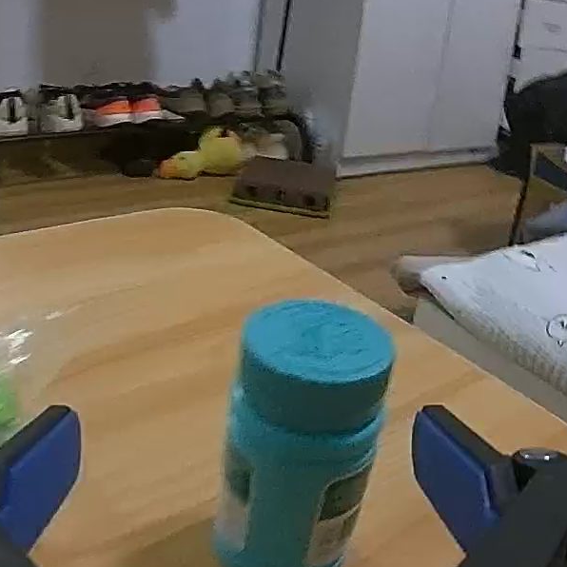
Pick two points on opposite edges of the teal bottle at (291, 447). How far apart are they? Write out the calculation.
Physical span: about 4.4 cm
Edges: (225, 435), (373, 464)
Apparent span = sqrt((373 - 225)^2 + (464 - 435)^2) = 151 px
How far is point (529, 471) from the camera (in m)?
0.095
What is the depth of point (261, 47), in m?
2.335
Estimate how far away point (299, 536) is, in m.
0.199
